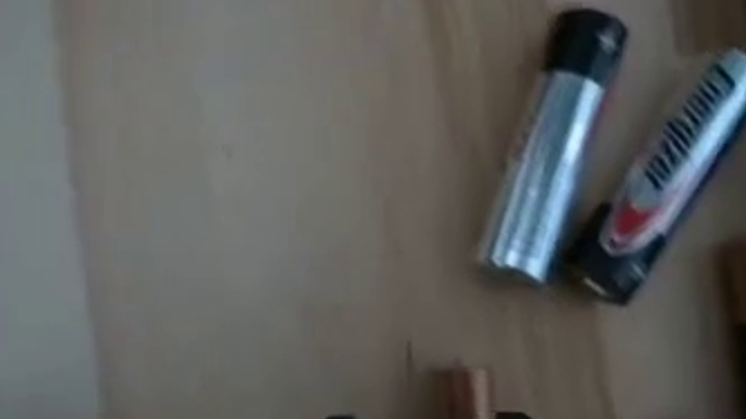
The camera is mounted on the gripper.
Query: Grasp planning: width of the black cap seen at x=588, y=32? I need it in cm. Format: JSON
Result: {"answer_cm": 1.2}
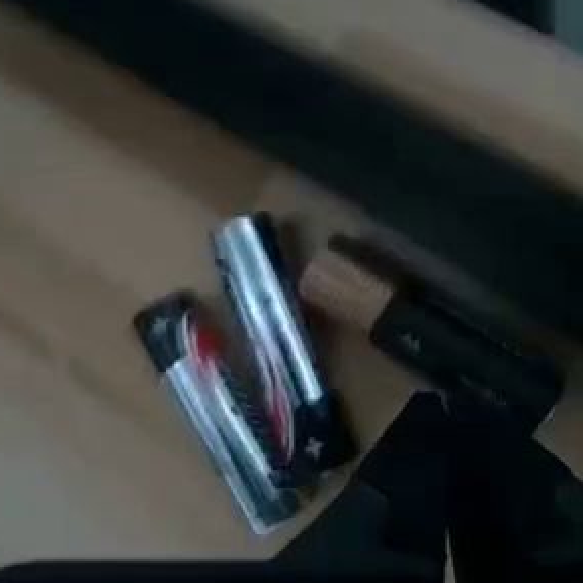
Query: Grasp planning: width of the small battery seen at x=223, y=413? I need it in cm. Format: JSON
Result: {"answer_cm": 1.2}
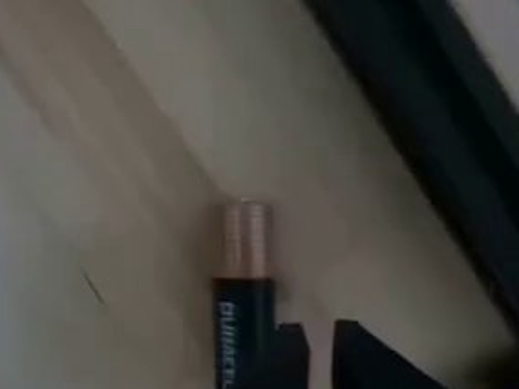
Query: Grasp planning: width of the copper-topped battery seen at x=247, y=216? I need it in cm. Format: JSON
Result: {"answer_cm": 1.0}
